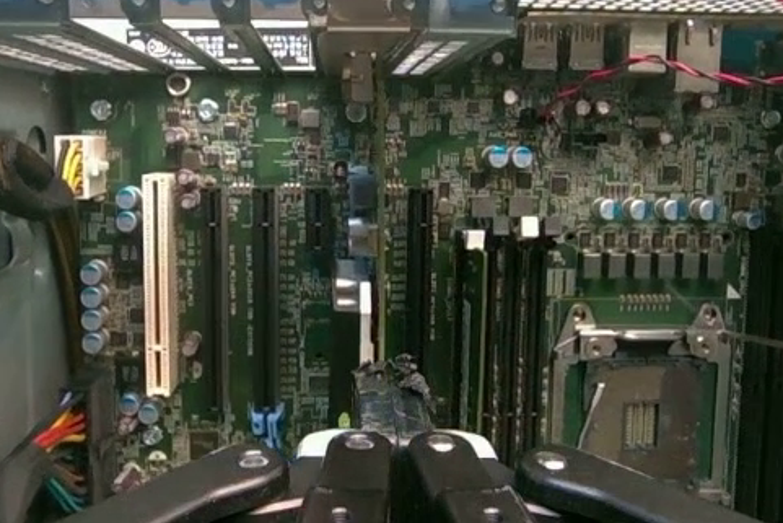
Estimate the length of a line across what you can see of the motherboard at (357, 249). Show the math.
Physical span ~ 27.3 cm
Opposite edges: (83, 237), (748, 267)
Span in pixels = sqrt((748 - 83)**2 + (267 - 237)**2) = 666 px
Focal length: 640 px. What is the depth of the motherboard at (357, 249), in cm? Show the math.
Distance = focal length * physical span / span in pixels = 640 * 27.3 / 666 = 26.2 cm
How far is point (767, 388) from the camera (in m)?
0.269
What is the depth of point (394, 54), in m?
0.191
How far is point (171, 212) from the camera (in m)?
0.248
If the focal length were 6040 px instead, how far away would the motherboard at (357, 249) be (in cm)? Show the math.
Distance = focal length * physical span / span in pixels = 6040 * 27.3 / 666 = 247.6 cm
